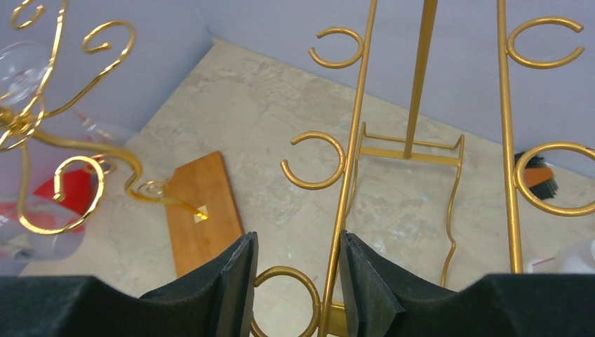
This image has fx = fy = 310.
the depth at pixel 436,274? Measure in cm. 42.9 centimetres.
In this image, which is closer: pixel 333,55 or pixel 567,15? Pixel 567,15.
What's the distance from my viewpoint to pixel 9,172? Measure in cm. 50.7 centimetres.
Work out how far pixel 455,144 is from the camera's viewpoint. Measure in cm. 50.0 centimetres.
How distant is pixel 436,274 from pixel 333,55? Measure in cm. 39.3 centimetres.
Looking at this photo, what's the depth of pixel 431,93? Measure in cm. 48.2 centimetres.
